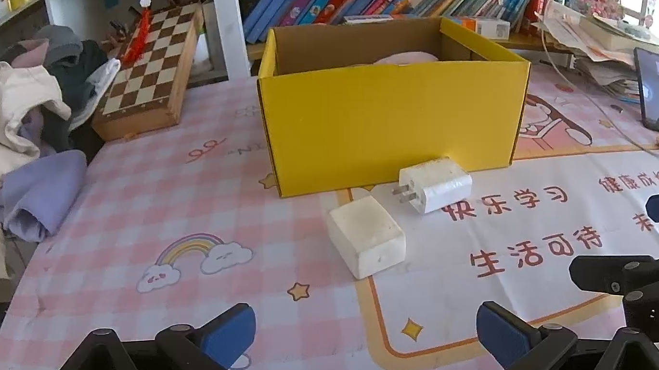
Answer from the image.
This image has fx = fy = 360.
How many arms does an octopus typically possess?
Eight arms

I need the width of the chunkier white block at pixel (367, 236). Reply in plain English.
From the image, the width of the chunkier white block at pixel (367, 236) is estimated at 5 centimeters.

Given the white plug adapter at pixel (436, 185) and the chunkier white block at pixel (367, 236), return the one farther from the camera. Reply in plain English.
Of the white plug adapter at pixel (436, 185) and the chunkier white block at pixel (367, 236), the more remote from the camera is the white plug adapter.

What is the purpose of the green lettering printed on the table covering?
The lettering on the table covering is red rather than green.

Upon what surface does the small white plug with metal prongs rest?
On the tablecloth

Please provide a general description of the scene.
The photograph shows a table covered with a patterned cloth, on which an open-topped container and two small, pale, block-shaped objects rest. Books stand on a shelf in the background, and clothing is heaped on the left. Dark gripper parts are visible along the lower edge of the image.

